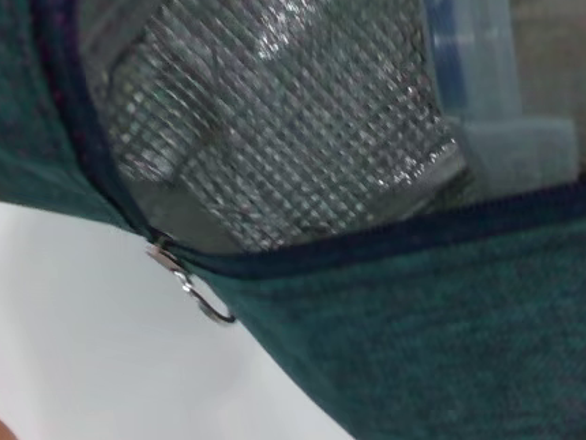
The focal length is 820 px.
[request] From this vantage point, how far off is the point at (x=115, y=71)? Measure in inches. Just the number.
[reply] 11.2
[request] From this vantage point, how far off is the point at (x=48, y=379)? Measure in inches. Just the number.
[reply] 14.6
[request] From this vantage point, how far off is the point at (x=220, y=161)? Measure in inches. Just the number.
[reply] 11.7
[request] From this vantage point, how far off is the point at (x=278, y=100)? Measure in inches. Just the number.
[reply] 11.5
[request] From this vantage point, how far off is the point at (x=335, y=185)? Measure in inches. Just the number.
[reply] 11.8
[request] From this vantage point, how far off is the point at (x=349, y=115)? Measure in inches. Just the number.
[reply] 11.6
